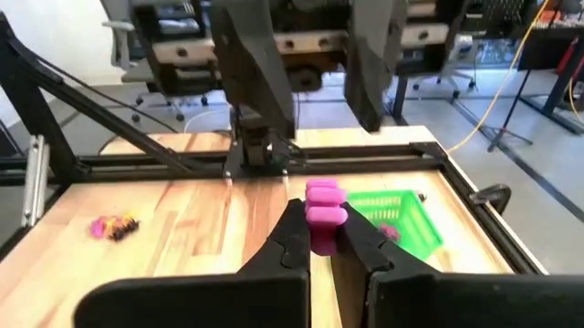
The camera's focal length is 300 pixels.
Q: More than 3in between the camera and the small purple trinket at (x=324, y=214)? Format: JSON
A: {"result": true}
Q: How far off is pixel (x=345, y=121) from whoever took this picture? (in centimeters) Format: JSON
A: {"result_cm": 253.9}
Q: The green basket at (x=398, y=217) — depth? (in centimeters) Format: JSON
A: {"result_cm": 47.7}
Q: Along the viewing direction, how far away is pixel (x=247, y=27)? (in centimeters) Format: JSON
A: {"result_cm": 13.9}
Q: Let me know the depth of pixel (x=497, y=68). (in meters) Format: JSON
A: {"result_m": 3.353}
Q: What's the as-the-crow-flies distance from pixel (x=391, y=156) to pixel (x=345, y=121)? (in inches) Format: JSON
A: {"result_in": 77.3}
